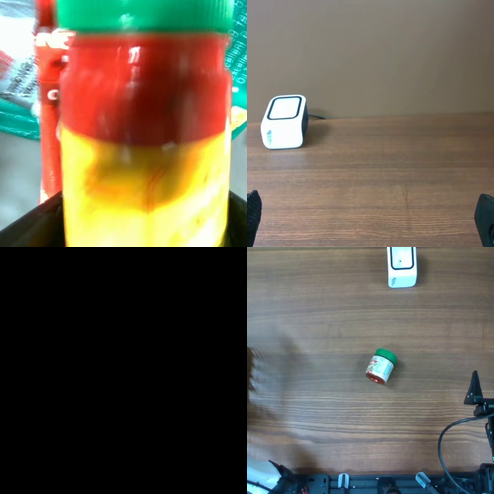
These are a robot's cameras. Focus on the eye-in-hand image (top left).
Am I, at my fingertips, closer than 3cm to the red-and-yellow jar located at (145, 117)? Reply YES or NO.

NO

